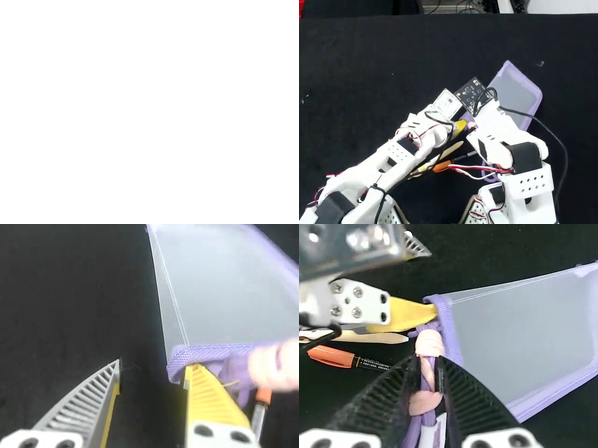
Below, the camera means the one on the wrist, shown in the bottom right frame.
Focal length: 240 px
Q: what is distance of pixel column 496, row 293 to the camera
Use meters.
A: 0.260 meters
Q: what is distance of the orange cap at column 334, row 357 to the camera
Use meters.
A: 0.219 meters
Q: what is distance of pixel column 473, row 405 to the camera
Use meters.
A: 0.095 meters
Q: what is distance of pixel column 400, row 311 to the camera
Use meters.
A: 0.155 meters
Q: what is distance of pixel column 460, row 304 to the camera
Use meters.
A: 0.244 meters
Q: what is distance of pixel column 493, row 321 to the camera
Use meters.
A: 0.248 meters
